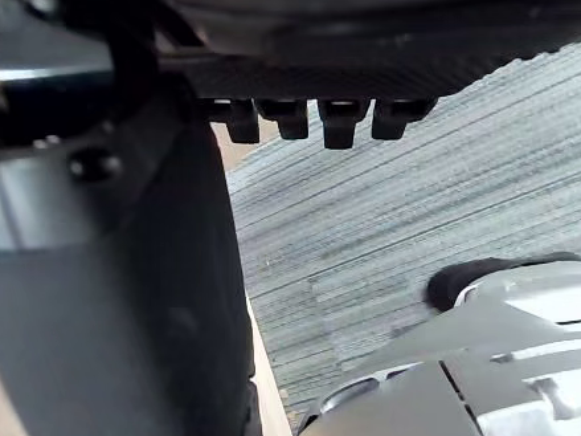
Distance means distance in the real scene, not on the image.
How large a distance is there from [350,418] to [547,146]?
55.5 centimetres

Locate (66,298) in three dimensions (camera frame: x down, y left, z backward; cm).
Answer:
(0.9, 2.6, -4.8)

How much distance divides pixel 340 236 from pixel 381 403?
0.541m

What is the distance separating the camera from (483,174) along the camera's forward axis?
549mm

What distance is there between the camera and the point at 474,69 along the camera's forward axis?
64mm

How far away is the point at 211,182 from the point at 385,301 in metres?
0.575

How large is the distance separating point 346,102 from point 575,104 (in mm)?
562

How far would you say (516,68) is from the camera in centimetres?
53.4

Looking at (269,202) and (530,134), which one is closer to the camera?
(530,134)

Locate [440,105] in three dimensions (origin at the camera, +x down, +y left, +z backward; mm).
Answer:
(-166, -221, -574)

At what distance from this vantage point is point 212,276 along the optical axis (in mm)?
61

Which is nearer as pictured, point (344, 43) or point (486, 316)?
point (344, 43)

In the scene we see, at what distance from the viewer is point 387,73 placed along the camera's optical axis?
64mm

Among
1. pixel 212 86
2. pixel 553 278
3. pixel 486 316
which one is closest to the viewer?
pixel 212 86

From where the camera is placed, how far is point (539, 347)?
93mm

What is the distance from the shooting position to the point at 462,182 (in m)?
0.560

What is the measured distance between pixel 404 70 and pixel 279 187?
2.019ft

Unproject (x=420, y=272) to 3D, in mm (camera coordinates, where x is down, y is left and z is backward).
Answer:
(80, -192, -581)

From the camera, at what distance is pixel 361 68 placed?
62mm

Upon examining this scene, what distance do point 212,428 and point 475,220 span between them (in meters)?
0.558

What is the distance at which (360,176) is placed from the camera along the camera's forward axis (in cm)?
62.1

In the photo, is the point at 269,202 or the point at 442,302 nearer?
the point at 442,302

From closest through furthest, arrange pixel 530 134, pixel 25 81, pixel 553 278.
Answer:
1. pixel 25 81
2. pixel 553 278
3. pixel 530 134
